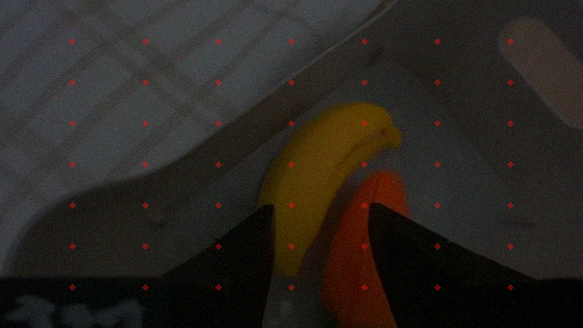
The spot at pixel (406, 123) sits 182 millimeters from the camera.
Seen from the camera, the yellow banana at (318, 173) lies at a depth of 125 millimeters.
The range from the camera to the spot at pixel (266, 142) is 156 millimeters.
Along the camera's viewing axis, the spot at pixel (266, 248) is 85 millimeters out.
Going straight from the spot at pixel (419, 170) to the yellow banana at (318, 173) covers 83 millimeters.
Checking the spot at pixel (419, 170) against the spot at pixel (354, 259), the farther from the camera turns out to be the spot at pixel (419, 170).
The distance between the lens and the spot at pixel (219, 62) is 148 millimeters.
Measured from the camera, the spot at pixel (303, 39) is 152 millimeters away.
